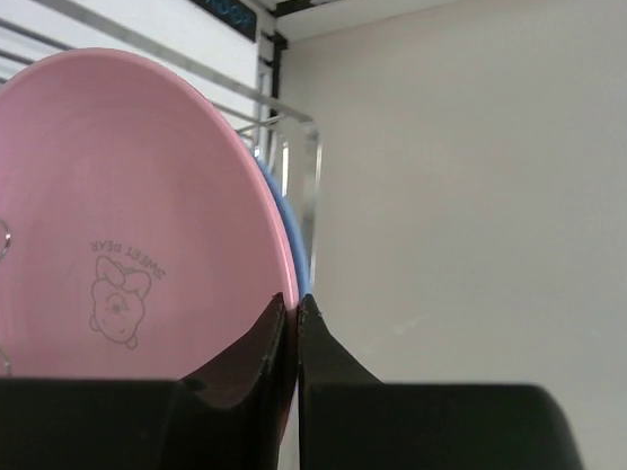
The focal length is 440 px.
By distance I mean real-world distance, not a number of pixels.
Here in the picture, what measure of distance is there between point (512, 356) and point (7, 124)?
0.433 metres

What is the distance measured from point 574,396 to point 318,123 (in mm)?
398

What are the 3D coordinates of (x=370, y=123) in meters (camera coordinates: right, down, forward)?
(0.065, -0.128, 0.513)

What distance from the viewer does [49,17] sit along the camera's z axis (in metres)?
0.291

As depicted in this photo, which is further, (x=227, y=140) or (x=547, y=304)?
(x=547, y=304)

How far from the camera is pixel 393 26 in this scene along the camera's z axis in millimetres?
503

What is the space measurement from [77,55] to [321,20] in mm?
412

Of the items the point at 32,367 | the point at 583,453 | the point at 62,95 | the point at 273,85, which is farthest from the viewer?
the point at 273,85

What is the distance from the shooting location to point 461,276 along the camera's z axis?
0.451m

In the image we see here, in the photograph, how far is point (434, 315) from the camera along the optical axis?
463 mm

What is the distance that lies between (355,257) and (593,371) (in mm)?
257

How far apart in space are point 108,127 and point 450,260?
0.361m

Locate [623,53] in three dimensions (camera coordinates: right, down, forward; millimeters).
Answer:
(271, -159, 390)

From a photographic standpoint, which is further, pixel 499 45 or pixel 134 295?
pixel 499 45

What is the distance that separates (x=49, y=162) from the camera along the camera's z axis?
20.3 cm

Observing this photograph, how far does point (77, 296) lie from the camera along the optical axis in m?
0.205

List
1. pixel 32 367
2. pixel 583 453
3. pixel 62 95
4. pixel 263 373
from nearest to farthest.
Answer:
pixel 263 373 → pixel 62 95 → pixel 32 367 → pixel 583 453

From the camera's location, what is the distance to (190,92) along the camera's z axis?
157 millimetres

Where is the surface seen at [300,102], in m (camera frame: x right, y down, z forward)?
(-0.016, -0.167, 0.563)

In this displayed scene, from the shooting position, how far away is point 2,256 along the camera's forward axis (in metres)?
0.214

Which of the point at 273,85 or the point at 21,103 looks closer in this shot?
the point at 21,103

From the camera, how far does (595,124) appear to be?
39.7 centimetres

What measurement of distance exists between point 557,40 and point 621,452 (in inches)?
14.82
